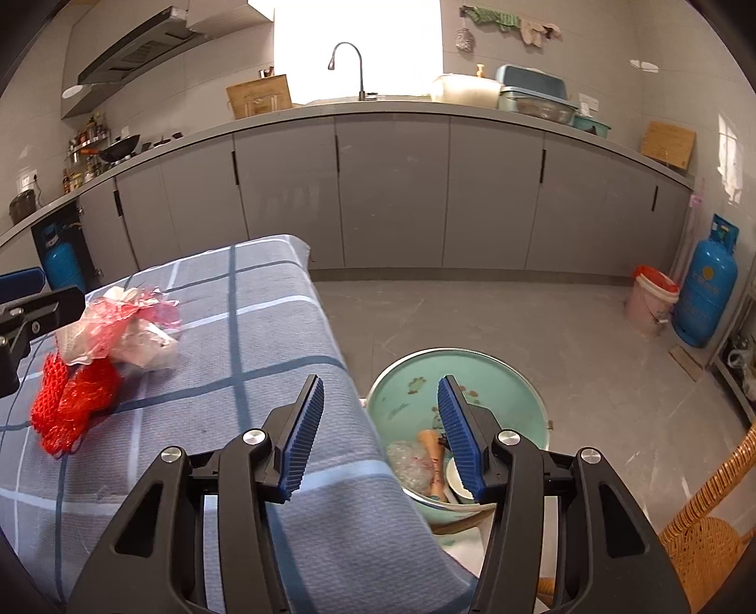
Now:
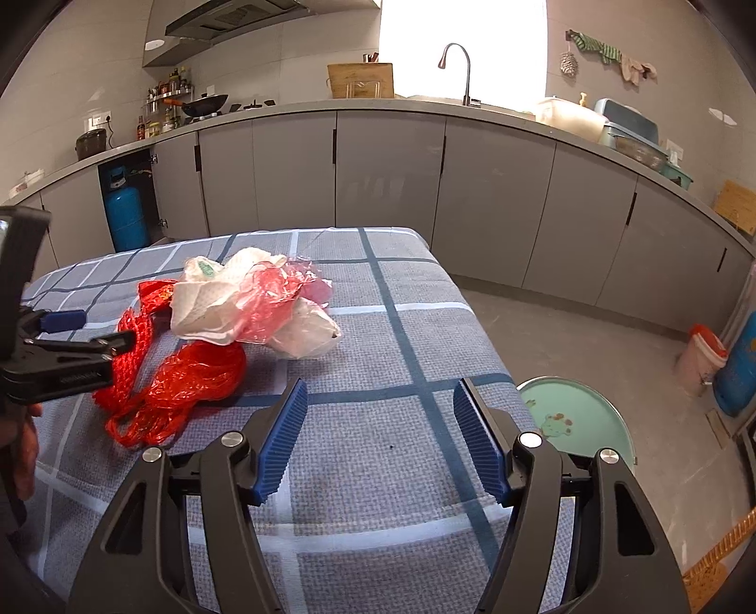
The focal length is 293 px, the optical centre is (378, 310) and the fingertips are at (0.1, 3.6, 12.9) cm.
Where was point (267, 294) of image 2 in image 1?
[105, 321]
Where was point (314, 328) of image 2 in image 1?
[148, 342]
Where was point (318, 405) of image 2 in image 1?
[162, 404]
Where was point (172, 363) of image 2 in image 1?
[70, 386]
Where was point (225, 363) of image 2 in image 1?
[99, 380]
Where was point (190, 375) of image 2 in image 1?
[80, 392]
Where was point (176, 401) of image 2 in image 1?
[73, 413]
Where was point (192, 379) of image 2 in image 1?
[82, 395]
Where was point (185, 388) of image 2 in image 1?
[78, 402]
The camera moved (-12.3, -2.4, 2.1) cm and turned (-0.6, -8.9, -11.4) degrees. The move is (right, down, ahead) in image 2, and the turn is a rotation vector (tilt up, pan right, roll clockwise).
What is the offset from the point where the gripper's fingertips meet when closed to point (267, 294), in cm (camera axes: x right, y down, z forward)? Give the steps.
Same point in image 1: (105, 321)
Lens distortion: too large to triangulate
Depth by eye: about 16.9 cm
Right of the camera: about -6.8 cm
Down from the camera: about -1.0 cm
From the fingertips = (right, down, depth) - fingertips = (-6.8, -1.0, 16.9) - (0.1, 3.6, 12.9) = (-6.9, -4.6, 4.0) cm
Between the fingers? no
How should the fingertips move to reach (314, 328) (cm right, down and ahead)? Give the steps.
Same point in image 1: (148, 342)
Lens distortion: too large to triangulate
Depth by eye: about 19.8 cm
Right of the camera = (x - centre x) * depth / focal length = (314 - 378) * 19.8 / 293 = -4.3 cm
Down from the camera = (y - centre y) * depth / focal length = (328 - 310) * 19.8 / 293 = 1.2 cm
From the fingertips = (right, down, depth) - fingertips = (-4.3, 1.2, 19.8) - (0.1, 3.6, 12.9) = (-4.4, -2.4, 6.9) cm
Between the fingers? no
